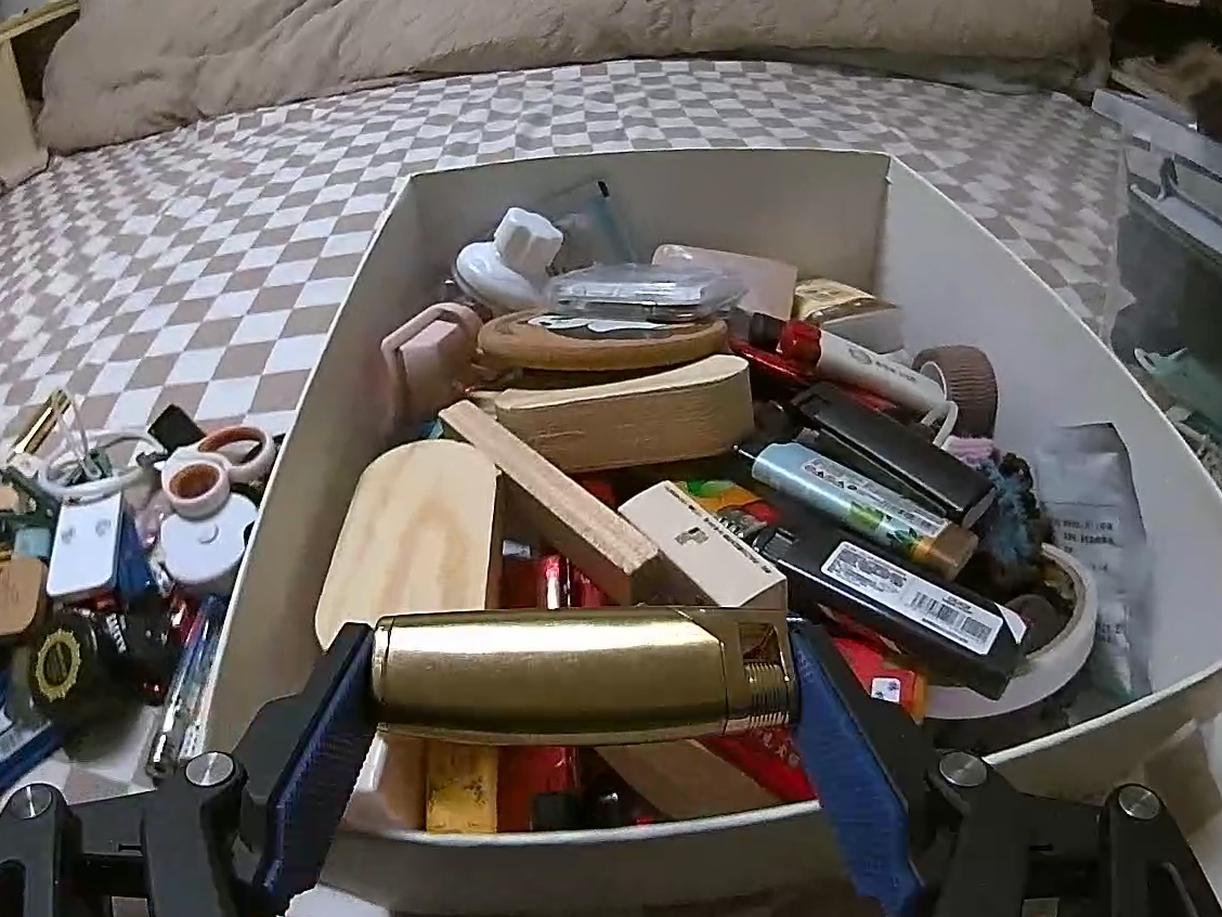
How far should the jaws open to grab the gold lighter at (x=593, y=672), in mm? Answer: Edge to edge, the gold lighter at (x=593, y=672) spans 23mm.
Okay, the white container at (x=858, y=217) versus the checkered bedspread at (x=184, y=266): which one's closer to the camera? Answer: Between the white container at (x=858, y=217) and the checkered bedspread at (x=184, y=266), the one that comes first in depth is the white container.
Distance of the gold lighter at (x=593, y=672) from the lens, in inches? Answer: Looking through the camera, the gold lighter at (x=593, y=672) is about 4.1in away.
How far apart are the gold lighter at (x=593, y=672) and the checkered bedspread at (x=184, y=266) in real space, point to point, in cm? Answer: As the crow flies, the gold lighter at (x=593, y=672) to the checkered bedspread at (x=184, y=266) is 58.0cm.
